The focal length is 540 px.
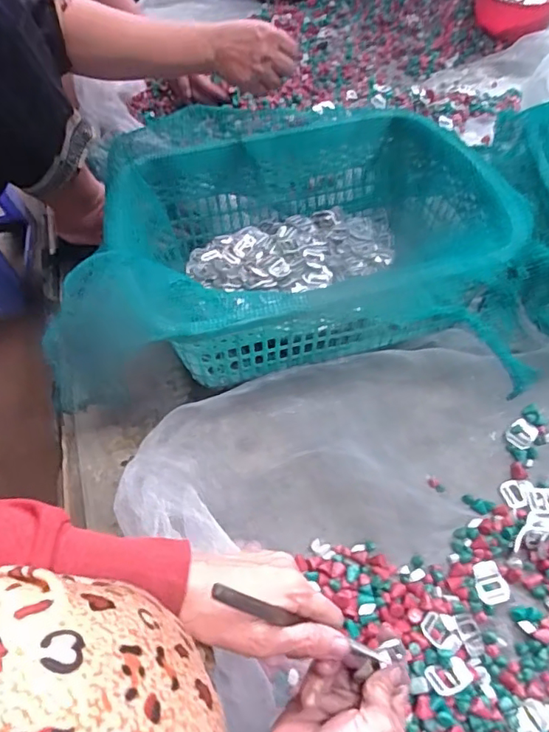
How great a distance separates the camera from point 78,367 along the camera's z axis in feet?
1.852

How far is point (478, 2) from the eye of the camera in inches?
47.26

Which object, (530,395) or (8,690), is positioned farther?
(530,395)

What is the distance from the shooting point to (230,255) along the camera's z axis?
2.484 feet

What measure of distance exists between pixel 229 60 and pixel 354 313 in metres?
0.356

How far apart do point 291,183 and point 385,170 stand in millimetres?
141

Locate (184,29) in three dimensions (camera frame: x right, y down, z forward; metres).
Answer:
(-0.106, -0.399, 0.634)

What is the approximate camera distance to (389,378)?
669 millimetres

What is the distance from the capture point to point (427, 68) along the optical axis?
111.7 cm

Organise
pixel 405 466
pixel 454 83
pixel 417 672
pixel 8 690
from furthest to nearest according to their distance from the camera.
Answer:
pixel 454 83 → pixel 405 466 → pixel 417 672 → pixel 8 690

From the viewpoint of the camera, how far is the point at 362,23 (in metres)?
1.206

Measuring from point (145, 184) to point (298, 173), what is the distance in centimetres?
22.8

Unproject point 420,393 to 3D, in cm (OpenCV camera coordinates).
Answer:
(18.3, 3.4, 66.7)

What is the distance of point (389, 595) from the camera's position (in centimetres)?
53.5

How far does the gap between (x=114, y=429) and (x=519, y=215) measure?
21.07 inches

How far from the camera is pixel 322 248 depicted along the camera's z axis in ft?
2.500

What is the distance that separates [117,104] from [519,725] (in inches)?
37.98

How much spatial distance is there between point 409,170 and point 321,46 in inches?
21.95

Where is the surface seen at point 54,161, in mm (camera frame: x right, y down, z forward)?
(-259, -241, 632)

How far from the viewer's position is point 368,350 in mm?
666

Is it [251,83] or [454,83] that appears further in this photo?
[454,83]

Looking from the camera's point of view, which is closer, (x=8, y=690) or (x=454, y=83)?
(x=8, y=690)

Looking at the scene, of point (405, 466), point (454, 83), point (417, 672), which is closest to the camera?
point (417, 672)
